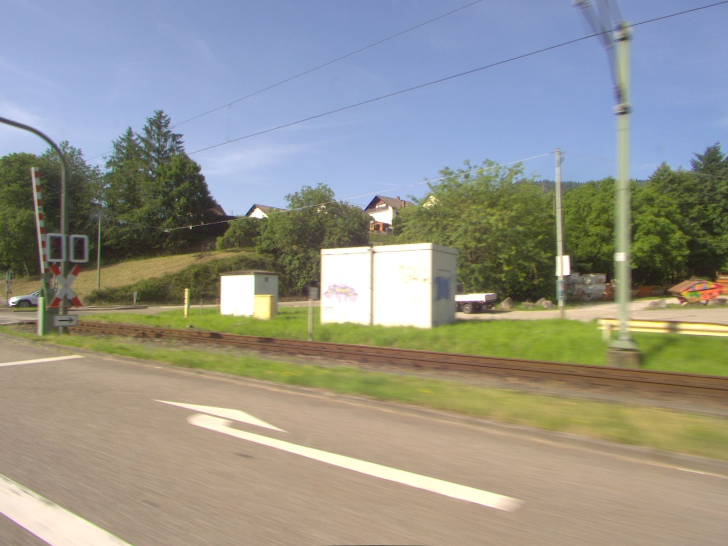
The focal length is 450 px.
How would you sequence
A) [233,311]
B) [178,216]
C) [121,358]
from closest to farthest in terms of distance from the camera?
[121,358]
[233,311]
[178,216]

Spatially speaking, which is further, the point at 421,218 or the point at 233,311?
the point at 421,218

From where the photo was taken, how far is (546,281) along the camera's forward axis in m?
40.5

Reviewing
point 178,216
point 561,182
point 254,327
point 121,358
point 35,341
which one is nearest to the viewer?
point 121,358

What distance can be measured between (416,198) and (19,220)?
160 ft

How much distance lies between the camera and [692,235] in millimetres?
59662

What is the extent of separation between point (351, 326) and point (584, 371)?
9602mm

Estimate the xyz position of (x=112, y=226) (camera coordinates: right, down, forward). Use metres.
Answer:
(-35.31, -6.28, 63.82)

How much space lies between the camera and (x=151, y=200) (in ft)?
202

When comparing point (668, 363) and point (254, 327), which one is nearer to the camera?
point (668, 363)

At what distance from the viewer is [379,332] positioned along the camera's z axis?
15.2 meters

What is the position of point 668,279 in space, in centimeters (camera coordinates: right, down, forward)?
(4232, 90, 6110)

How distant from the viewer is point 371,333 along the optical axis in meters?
15.5

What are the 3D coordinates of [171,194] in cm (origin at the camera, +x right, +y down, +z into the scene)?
(-2670, -1043, 6298)

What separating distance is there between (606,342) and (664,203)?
174 ft

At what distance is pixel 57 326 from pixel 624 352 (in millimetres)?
16167

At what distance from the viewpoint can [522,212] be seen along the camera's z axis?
35.5 m

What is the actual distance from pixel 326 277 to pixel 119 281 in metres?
39.6

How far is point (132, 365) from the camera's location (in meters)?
8.69

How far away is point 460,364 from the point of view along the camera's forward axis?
8.46 metres

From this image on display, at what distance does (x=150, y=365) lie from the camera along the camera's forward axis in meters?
8.68

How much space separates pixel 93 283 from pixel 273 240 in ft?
68.8

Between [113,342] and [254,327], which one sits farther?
[254,327]
